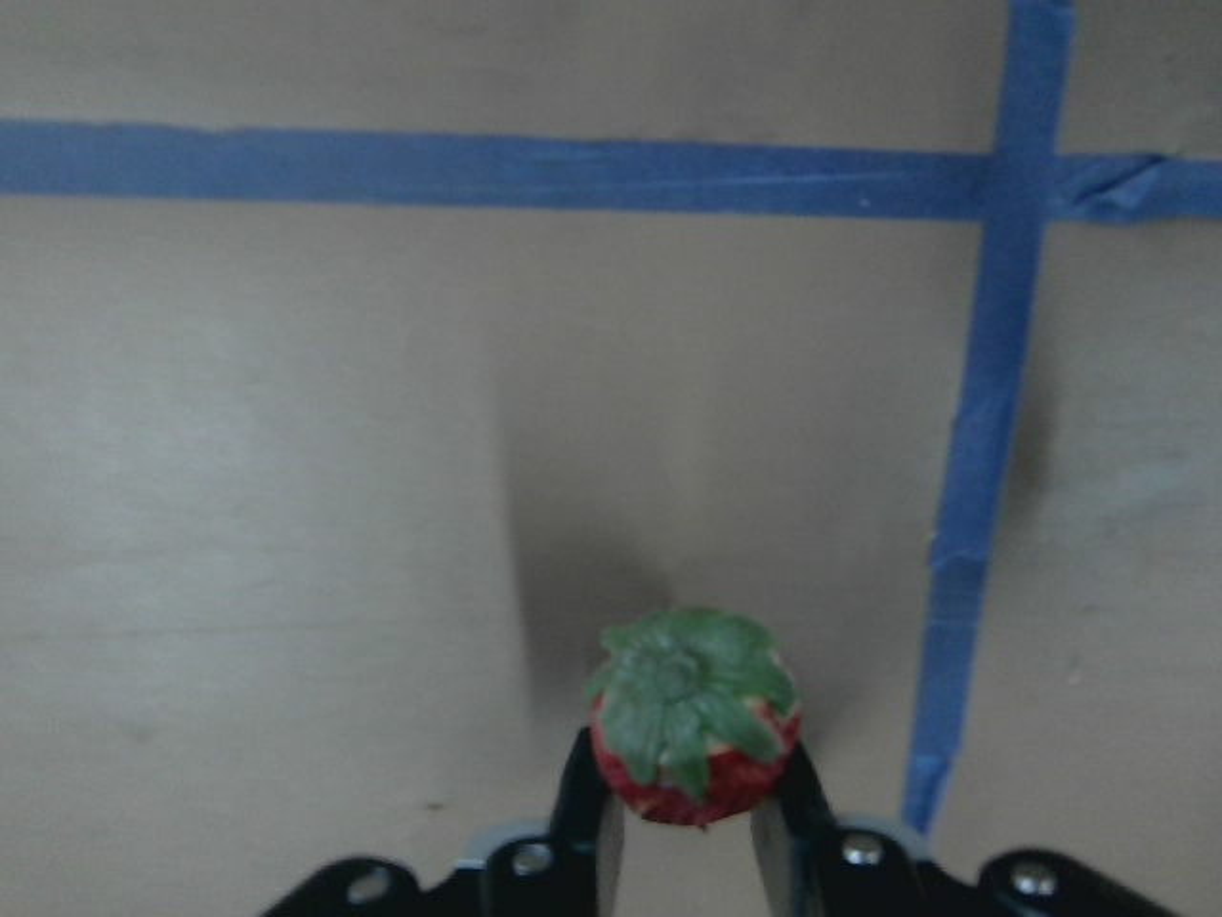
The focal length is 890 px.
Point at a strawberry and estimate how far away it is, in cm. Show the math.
Position in the image: (694, 717)
Opposite edges: (689, 608), (700, 825)
Apparent span = √((700 - 689)² + (825 - 608)²) = 217 px
Physical span ≈ 3.2 cm
Depth = focal length × physical span / apparent span = 890 × 3.2 / 217 = 13.1 cm
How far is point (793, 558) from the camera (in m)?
0.152
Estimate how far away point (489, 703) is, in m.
0.155
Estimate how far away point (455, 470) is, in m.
0.143
